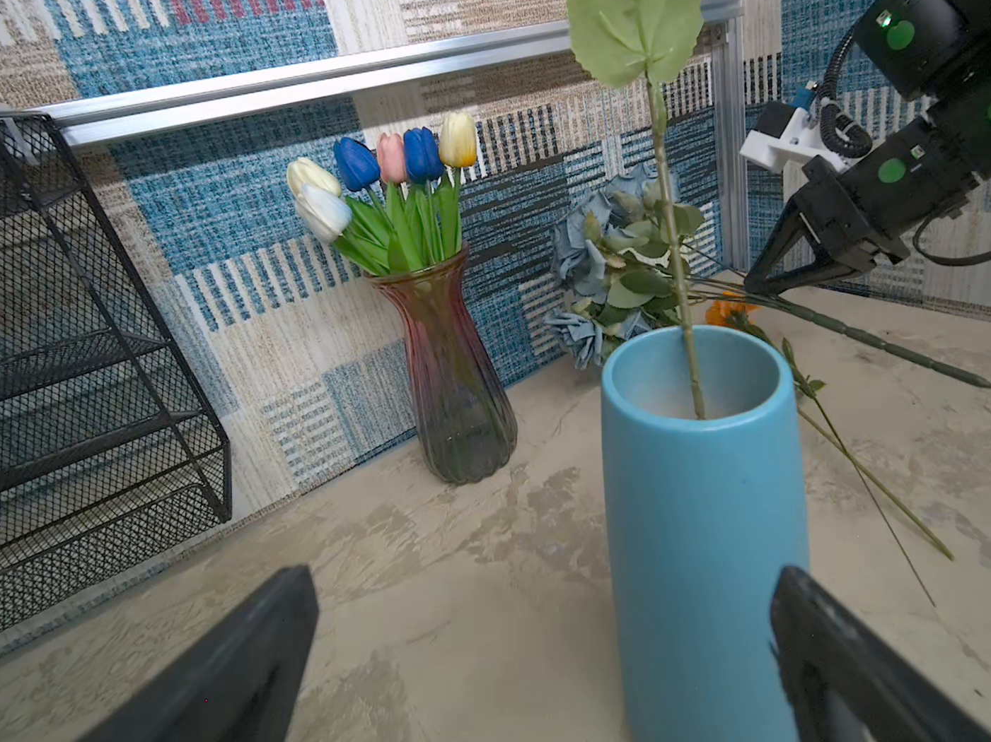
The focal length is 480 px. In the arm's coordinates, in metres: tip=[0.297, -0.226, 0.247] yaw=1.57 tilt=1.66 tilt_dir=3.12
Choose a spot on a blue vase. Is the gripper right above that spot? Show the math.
Blue vase: pixel (703, 480)
Where the gripper would land: below the image
Gap right in the image ≈ 0.048 m
Gap up in the image ≈ 0.062 m
Image right, in the arm's axes = (cos(yaw), sin(yaw)) = (cos(1.57), sin(1.57)) = (0.001, 1.000)
Image up, in the arm's axes = (-sin(yaw), cos(yaw)) = (-1.000, 0.001)
Move = gap right × image right + gap up × image up = 0.048 × (0.001, 1.000) + 0.062 × (-1.000, 0.001) = (-0.062, 0.048) m
Target = tip + move = (0.297, -0.226) + (-0.062, 0.048) = (0.235, -0.178) m
Length of the move = √((-0.062)² + 0.048²) = 0.078 m
Lined up (within 0.02 m)? 0.078 ≥ 0.02, so no
